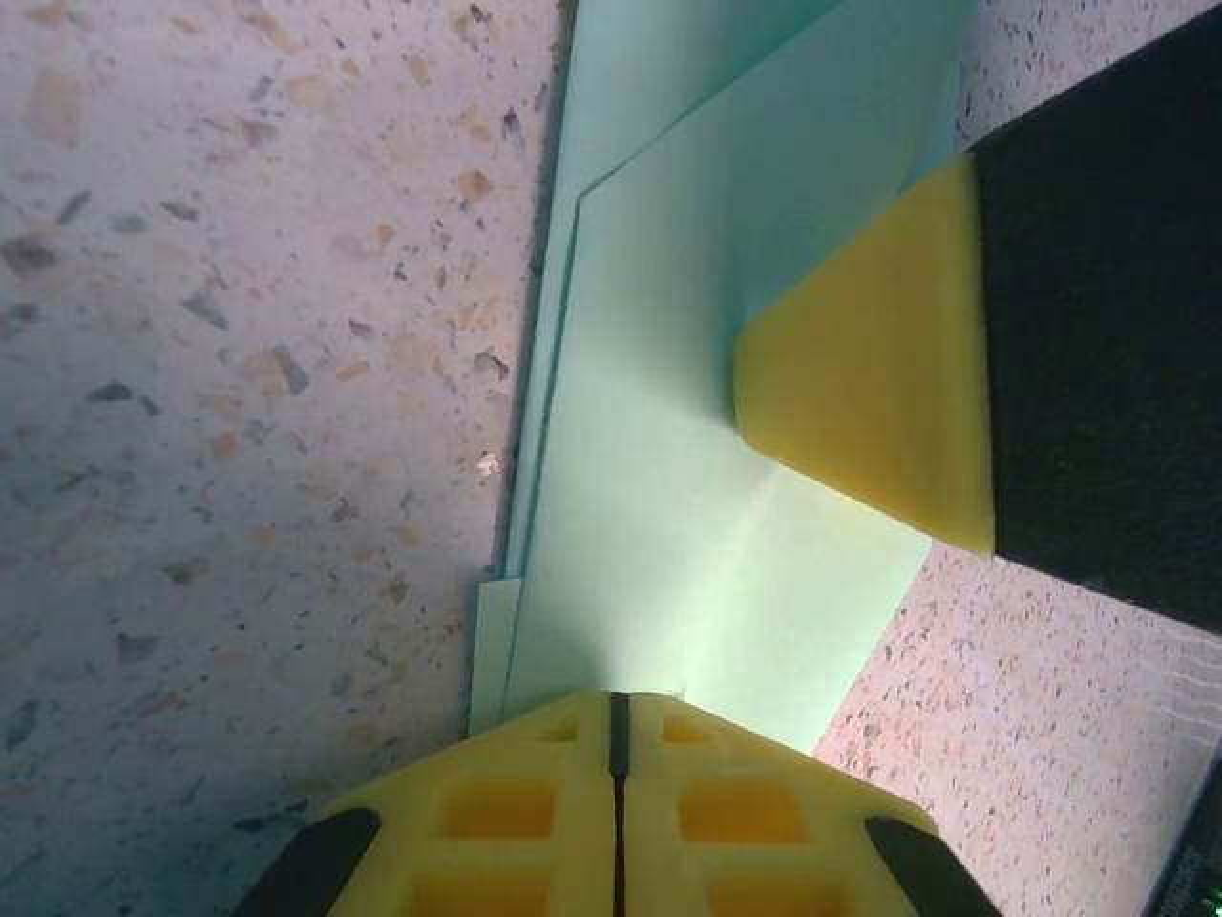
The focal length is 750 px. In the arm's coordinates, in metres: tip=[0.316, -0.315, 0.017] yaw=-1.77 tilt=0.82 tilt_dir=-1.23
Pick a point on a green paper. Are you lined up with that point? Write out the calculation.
Green paper: pixel (697, 574)
Where the gripper would land if lowered straight down: (588, 714)
Error right in the image: about 0.017 m
Error up in the image: about 0.017 m
Image right, in the arm's axes = (cos(yaw), sin(yaw)) = (cos(-1.77), sin(-1.77)) = (-0.198, -0.980)
Image up, in the arm's axes = (-sin(yaw), cos(yaw)) = (0.980, -0.198)
Move = error right * image right + error up * image up = 0.017 * (-0.198, -0.980) + 0.017 * (0.980, -0.198) = (0.013, -0.020) m
Target = tip + move = (0.316, -0.315) + (0.013, -0.020) = (0.329, -0.335) m
Length of the move = sqrt(0.013^2 + (-0.020)^2) = 0.024 m
Lined up (within 0.02 m)? 0.024 >= 0.02, so no
